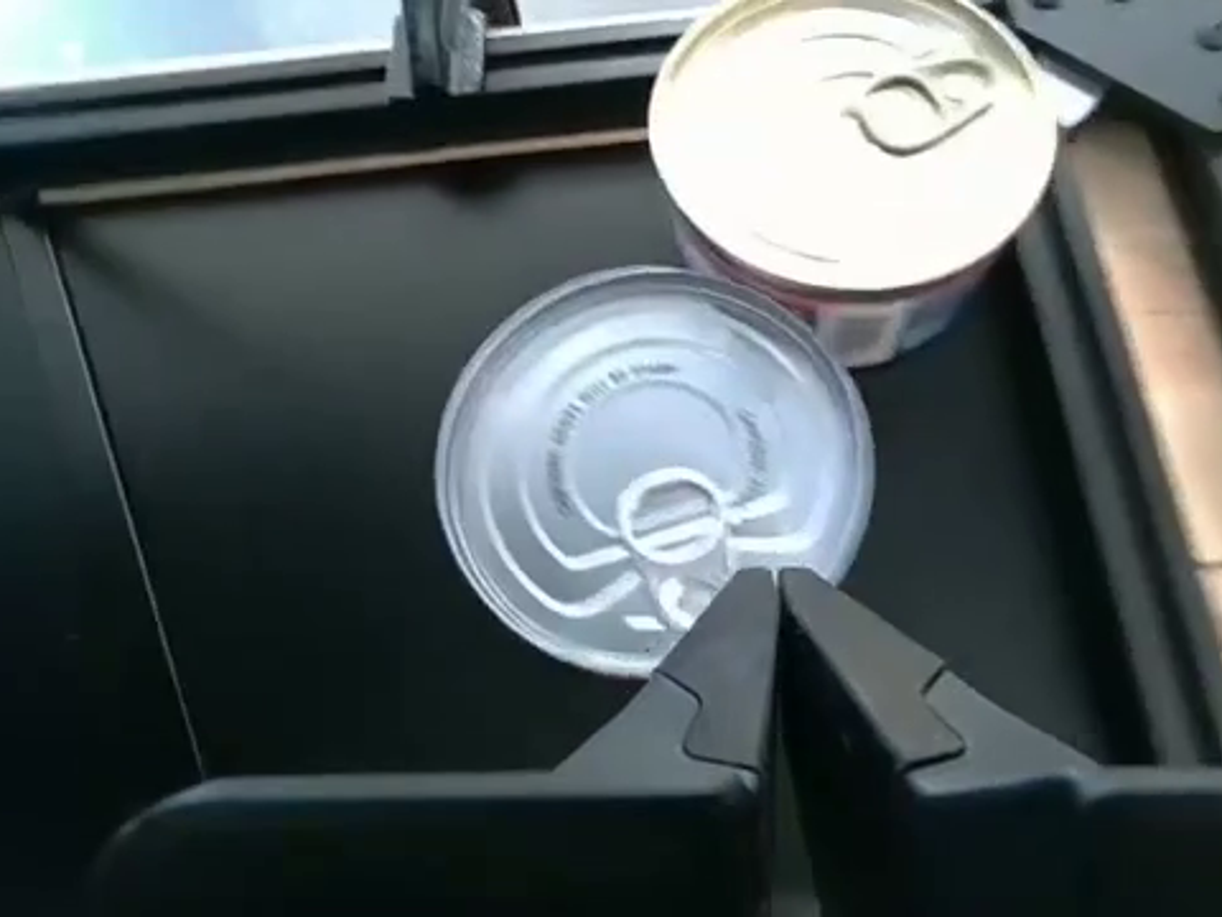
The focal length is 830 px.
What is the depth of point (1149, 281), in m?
0.21
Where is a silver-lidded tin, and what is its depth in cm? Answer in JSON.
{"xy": [653, 472], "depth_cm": 15.7}
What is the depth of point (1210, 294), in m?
0.20
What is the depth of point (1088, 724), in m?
0.18
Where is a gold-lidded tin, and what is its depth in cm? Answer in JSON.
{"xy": [854, 141], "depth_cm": 17.5}
